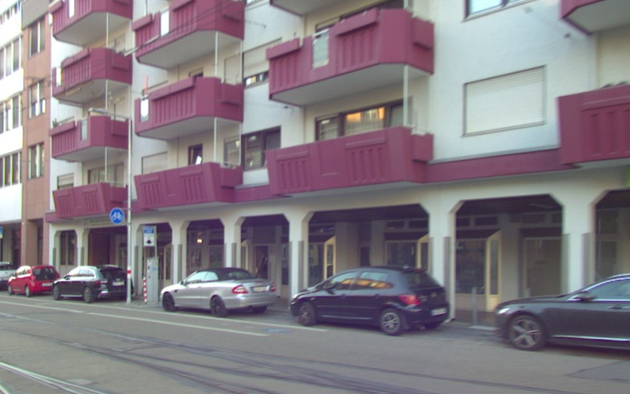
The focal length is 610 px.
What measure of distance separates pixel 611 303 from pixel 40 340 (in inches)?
411

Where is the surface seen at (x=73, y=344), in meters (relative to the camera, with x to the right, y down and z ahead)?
(-4.53, 2.68, 10.93)

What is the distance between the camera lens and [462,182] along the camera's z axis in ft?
50.9

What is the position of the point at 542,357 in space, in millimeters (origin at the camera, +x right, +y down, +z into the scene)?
(3811, 2648, 10677)

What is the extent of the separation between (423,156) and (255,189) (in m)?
6.30

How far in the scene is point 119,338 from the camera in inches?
478

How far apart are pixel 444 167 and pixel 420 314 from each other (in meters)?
3.70

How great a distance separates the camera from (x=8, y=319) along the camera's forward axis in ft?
50.4

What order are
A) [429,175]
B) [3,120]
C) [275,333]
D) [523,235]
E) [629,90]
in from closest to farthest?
1. [629,90]
2. [275,333]
3. [429,175]
4. [523,235]
5. [3,120]

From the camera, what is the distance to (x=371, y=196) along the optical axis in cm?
1730

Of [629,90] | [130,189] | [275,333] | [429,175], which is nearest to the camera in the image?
[629,90]

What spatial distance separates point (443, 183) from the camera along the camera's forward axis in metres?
15.9

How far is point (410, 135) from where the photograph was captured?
15.3 metres

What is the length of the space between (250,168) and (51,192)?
616 inches

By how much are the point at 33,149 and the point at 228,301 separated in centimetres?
2254

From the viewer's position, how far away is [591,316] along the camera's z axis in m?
11.0

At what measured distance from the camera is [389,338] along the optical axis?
510 inches

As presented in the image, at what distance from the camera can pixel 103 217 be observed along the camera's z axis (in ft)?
89.1

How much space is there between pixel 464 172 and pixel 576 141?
2844 millimetres

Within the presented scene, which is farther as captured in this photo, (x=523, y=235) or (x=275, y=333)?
(x=523, y=235)

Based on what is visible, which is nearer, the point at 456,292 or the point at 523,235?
the point at 456,292

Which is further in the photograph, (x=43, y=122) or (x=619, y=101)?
(x=43, y=122)

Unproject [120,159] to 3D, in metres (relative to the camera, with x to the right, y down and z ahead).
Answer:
(-8.57, -1.63, 26.41)
